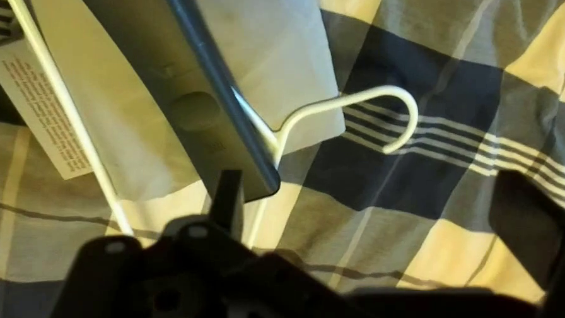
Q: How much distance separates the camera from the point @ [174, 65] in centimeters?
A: Around 27.1cm.
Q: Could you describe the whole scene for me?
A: A plaid fabric in dark blue, grey and cream is spread out under warm light. On it are a white hanger, a long dark object with rounded corners, and some pale flat items, one with small reddish print. Black parts of a gripper reach in from the bottom and the right side.
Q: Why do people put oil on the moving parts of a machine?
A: Oil cuts down friction, so the parts move smoothly and wear out more slowly.
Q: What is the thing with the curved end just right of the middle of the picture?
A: It's the hook of a white coat hanger.
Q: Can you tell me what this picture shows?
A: A white hanger, a long dark object and some pale, flat items lie on a plaid cloth, with black gripper parts along the bottom edge.
